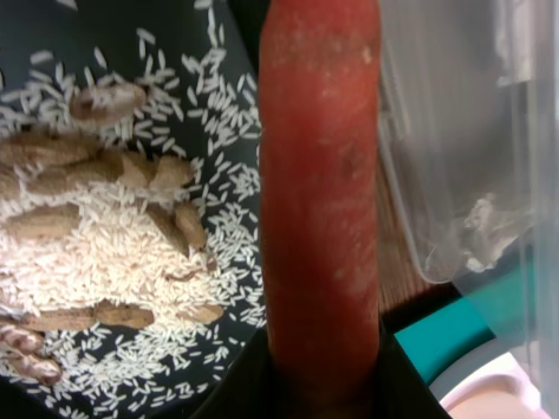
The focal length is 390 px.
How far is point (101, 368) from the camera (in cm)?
19.6
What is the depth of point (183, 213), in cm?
16.7
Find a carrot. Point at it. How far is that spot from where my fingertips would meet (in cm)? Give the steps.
Where the fingertips would meet: pixel (319, 350), depth ≈ 9.5 cm
Carrot: pixel (320, 34), depth ≈ 6.2 cm
Forward = object depth - fingertip depth = 6.2 - 9.5 = -3.3 cm
Right of the fingertips ≈ 0.0 cm
Down from the fingertips ≈ -6.3 cm
Total distance = √(forward² + right² + down²) = √((-3.3)² + 0.0² + (-6.3)²) = 7.1 cm
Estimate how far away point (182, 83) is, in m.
0.15
